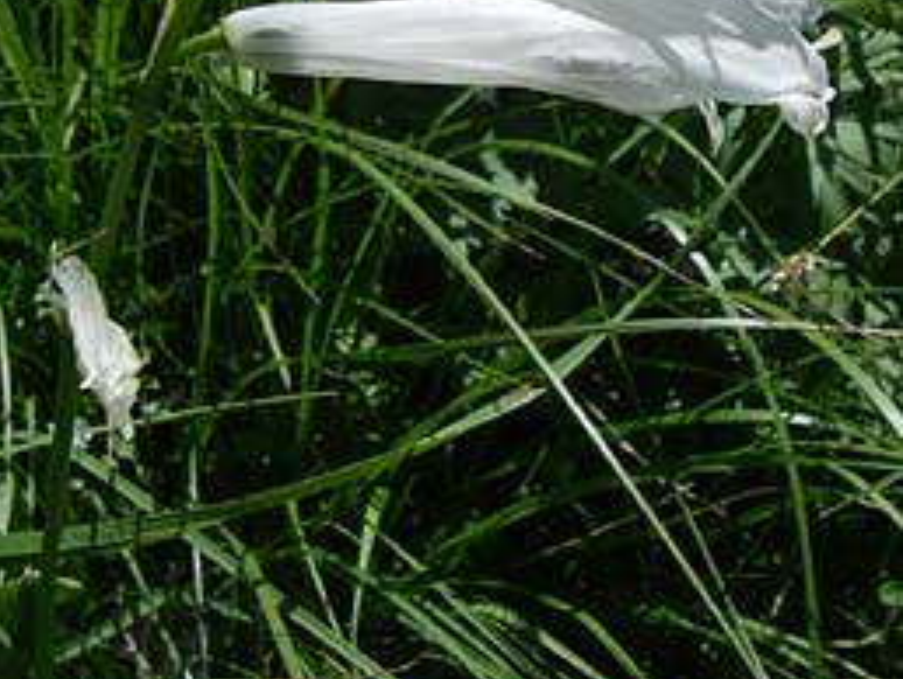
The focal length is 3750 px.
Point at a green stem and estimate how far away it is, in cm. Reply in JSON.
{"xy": [47, 659], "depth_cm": 33.7}
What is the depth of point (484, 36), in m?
0.34
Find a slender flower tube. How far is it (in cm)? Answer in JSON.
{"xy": [544, 54], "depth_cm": 33.4}
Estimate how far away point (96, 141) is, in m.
0.44
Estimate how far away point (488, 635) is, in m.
0.40
